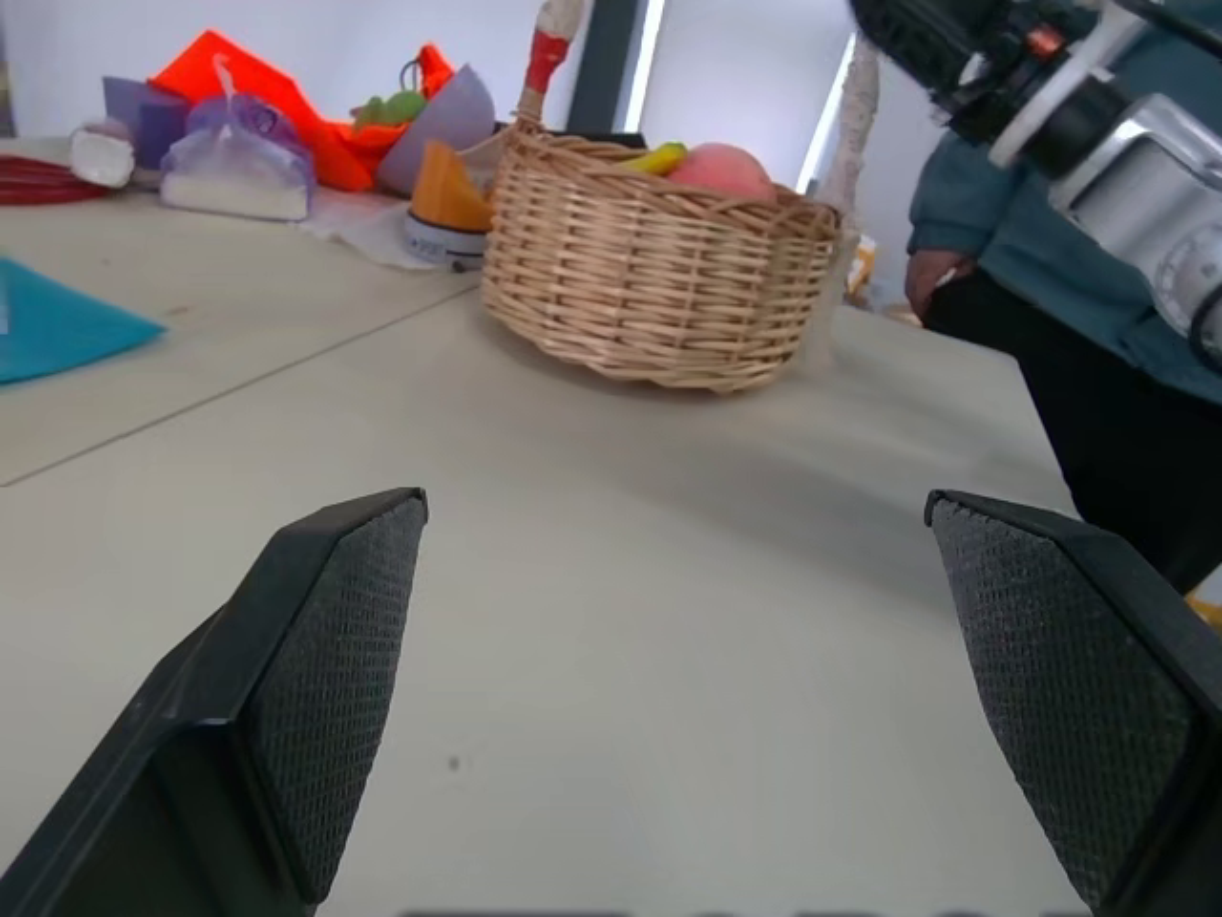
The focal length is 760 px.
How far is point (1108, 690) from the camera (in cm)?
6.7
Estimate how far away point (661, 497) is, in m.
0.32
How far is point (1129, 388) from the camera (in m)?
0.83
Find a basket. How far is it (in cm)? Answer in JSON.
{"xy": [642, 277], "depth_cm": 36.9}
